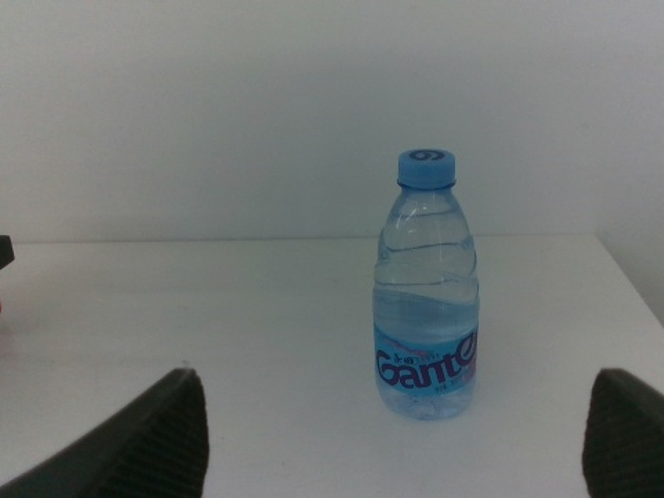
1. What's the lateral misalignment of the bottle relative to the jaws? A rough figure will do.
Right 30 millimeters
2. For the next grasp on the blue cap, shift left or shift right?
Right
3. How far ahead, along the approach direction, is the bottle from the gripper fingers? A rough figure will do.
Approximately 226 millimeters
